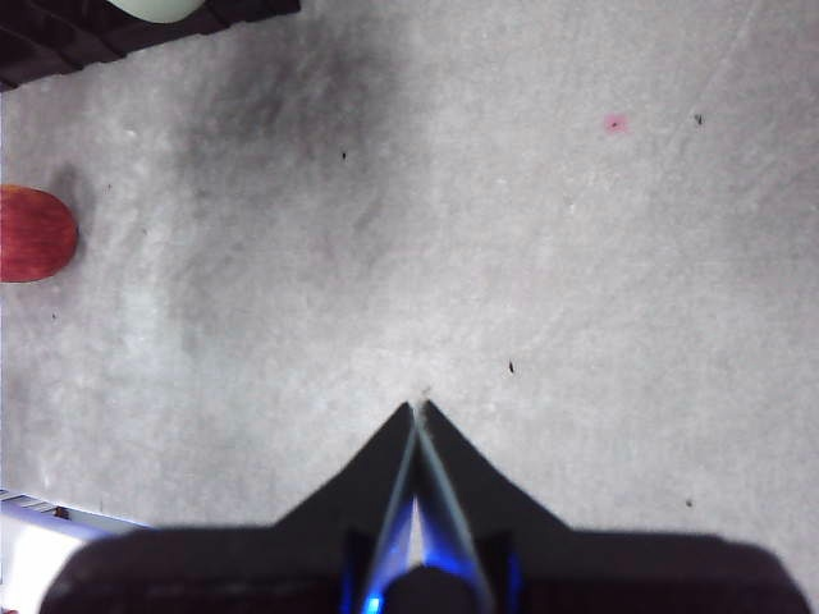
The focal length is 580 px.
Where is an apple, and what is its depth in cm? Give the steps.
Pixel: (35, 234)
Edge pixels: (39, 189), (39, 279)
Apparent span = 279 - 189 = 90 px
Actual span: about 6.8 cm
Depth = focal length * actual span / apparent span = 580 * 6.8 / 90 = 43.8 cm
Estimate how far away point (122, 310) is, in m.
0.443
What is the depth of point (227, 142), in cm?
39.8
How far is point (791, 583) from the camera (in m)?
0.054
